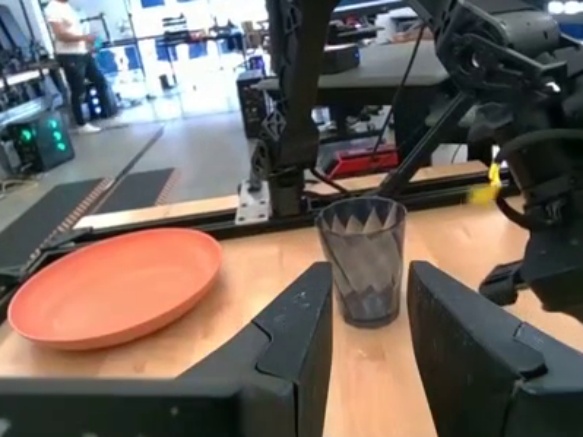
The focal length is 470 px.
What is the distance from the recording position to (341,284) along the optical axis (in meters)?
0.465

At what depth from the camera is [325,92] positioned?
39.17 inches

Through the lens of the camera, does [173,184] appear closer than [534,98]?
No

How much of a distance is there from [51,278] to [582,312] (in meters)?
0.596

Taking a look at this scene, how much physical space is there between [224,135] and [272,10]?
386.7 cm

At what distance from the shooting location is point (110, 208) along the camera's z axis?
3.067 meters

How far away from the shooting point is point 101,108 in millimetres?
5093

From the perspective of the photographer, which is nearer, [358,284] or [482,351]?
[482,351]

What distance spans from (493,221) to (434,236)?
88 mm

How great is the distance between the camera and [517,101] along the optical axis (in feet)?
1.011

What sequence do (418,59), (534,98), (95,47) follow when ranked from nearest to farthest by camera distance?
(534,98) → (418,59) → (95,47)

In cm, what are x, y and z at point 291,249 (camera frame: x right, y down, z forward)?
(0.1, 4.2, 65.4)

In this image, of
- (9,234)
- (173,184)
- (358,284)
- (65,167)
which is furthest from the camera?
(65,167)

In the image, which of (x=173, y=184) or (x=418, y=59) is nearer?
(x=418, y=59)

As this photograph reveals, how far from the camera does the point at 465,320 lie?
0.073 m

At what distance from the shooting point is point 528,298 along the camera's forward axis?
478 millimetres

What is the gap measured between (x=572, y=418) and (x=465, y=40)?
0.324 metres

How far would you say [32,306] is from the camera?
0.578m

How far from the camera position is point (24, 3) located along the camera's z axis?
15.504 feet

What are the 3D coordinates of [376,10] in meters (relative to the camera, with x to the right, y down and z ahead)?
(0.207, -0.506, 1.130)

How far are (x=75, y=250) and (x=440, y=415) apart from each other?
719 mm

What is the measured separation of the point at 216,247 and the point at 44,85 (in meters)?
4.813

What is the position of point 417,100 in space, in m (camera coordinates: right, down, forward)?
(0.251, -0.236, 0.924)
